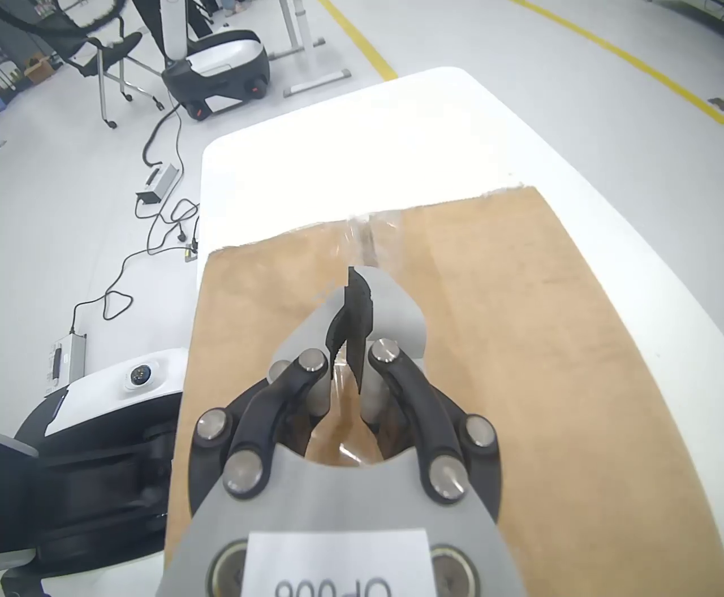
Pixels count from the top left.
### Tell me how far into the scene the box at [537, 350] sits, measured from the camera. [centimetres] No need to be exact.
13 centimetres.

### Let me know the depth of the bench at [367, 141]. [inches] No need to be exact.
19 inches.

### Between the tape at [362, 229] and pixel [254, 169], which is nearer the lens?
The tape at [362, 229].

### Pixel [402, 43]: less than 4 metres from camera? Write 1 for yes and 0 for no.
1

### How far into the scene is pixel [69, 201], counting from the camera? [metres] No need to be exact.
1.65 metres.

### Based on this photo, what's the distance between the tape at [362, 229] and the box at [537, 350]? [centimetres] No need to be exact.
12 centimetres.

